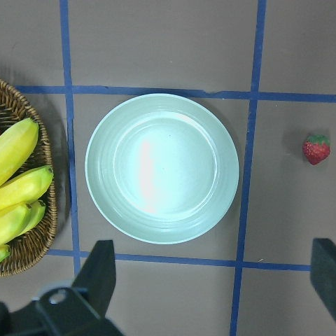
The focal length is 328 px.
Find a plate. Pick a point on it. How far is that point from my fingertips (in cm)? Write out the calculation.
Where the fingertips would meet: pixel (212, 246), depth ≈ 15.9 cm
Plate: pixel (95, 176), depth ≈ 42.8 cm
Forward = object depth - fingertip depth = 42.8 - 15.9 = 26.9 cm
Right of the fingertips ≈ -13.3 cm
Down from the fingertips ≈ -2.7 cm
Total distance = √(forward² + right² + down²) = √(26.9² + (-13.3)² + (-2.7)²) = 30.1 cm
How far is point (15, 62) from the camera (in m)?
0.420
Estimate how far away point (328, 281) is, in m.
0.127
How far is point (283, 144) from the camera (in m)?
0.425
